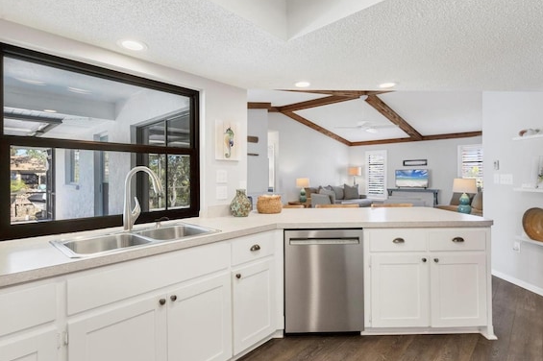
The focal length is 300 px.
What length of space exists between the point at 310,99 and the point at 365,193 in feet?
15.4

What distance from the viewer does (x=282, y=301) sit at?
2277mm

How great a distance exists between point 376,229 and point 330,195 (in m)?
5.32

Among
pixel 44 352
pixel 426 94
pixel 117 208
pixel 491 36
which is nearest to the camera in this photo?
pixel 44 352

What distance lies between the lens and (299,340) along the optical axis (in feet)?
7.46

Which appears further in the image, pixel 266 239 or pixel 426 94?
pixel 426 94

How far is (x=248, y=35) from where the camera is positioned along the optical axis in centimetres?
176

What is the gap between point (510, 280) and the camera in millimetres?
3488

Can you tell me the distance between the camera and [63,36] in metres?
1.74

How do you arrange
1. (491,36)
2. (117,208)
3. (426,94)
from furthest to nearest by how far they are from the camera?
1. (426,94)
2. (117,208)
3. (491,36)

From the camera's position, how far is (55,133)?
1.85 meters

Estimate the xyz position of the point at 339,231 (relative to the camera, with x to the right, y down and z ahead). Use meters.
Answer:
(0.50, 0.38, 2.26)

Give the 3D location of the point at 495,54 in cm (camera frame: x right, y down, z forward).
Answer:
(152, -86, 206)

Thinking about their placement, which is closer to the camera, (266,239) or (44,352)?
(44,352)

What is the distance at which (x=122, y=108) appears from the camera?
2246mm

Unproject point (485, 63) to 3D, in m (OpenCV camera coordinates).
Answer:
(1.57, -0.86, 2.23)

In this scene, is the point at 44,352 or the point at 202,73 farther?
the point at 202,73

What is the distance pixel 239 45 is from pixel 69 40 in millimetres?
1007

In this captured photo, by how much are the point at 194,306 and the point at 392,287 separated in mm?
1463

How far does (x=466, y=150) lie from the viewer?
8376 millimetres

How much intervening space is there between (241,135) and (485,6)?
1929 millimetres

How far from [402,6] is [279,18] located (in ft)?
2.25

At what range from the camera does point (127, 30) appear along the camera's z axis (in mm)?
1680
